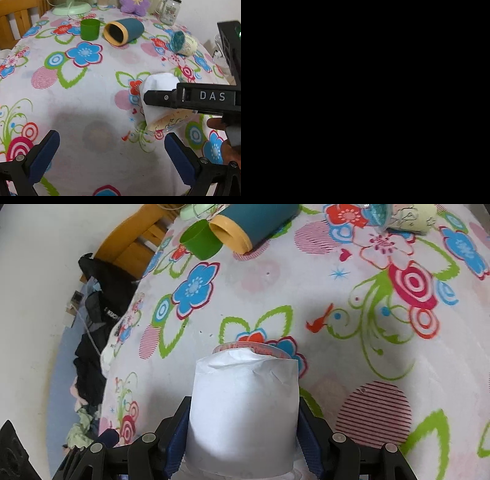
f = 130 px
Less than 10 cm from the camera: is that where the small green cup @ (89,29) is? Reply YES or NO. NO
i need the depth for point (81,36)
A rough figure will do. Tell me briefly. Maybe 29 cm.
Could you estimate how far point (30,72) is from the camera? A rough figure will do. Tell me briefly. It's about 21 cm away.
